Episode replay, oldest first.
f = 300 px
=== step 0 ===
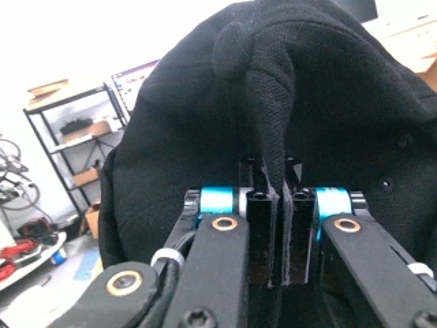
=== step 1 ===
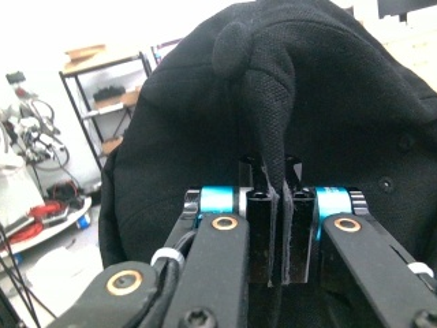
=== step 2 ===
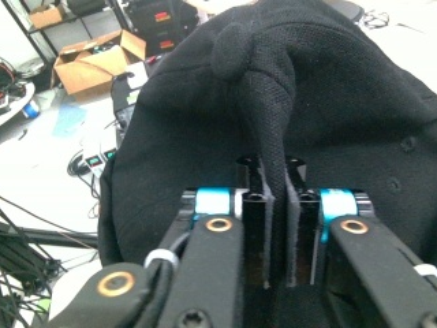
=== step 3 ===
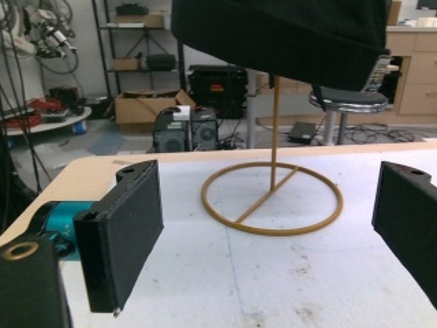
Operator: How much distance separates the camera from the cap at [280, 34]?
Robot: Maybe 0.18 meters.
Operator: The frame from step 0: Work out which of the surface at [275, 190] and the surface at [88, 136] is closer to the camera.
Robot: It looks like the surface at [275, 190] is nearer.
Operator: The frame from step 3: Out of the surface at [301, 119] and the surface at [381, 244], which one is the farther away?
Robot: Looks like the surface at [301, 119].
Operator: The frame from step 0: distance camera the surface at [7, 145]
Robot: That's 2.86 meters.
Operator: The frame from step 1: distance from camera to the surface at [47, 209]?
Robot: I'd say 2.42 meters.
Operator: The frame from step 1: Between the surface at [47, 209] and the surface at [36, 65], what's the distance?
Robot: It comes to 1.36 meters.
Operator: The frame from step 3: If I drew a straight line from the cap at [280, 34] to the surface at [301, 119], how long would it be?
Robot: About 2.65 meters apart.
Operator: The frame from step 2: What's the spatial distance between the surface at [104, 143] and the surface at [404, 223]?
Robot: Straight line: 1.60 meters.
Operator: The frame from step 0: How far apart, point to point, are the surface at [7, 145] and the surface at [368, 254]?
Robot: Approximately 3.43 meters.
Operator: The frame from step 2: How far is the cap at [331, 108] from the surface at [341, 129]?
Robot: That's roughly 0.01 meters.
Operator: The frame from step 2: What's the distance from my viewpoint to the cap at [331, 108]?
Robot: Close to 0.10 meters.
